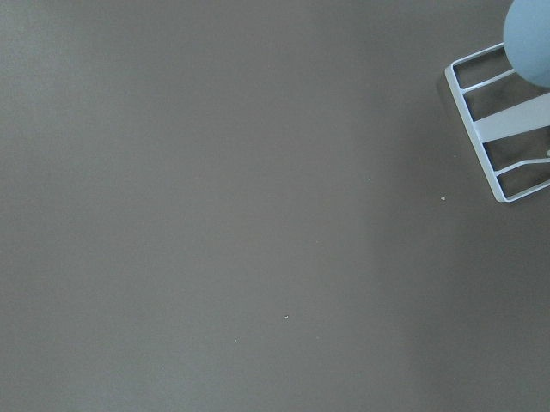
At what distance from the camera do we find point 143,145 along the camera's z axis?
367 mm

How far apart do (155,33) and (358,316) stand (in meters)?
0.319

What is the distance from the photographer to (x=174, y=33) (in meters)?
0.365

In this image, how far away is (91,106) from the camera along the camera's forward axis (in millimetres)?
368

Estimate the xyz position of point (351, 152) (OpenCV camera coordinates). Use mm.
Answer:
(69, -51, 363)

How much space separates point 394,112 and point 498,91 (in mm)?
95

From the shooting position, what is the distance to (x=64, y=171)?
0.369 metres

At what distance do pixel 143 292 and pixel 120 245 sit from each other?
0.157ft

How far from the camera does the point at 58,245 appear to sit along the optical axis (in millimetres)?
370

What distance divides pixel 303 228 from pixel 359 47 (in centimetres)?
17.2

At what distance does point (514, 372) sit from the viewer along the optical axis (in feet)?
1.194

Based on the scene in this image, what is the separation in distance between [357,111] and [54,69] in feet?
0.921

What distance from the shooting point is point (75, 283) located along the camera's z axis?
0.370m

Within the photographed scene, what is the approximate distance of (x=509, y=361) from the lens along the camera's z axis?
36.4 centimetres

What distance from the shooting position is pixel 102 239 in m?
0.369

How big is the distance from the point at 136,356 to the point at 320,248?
198mm

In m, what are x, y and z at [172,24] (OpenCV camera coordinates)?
(-0.094, -0.168, 0.365)

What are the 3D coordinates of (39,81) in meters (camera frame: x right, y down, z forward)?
(-0.218, -0.118, 0.368)
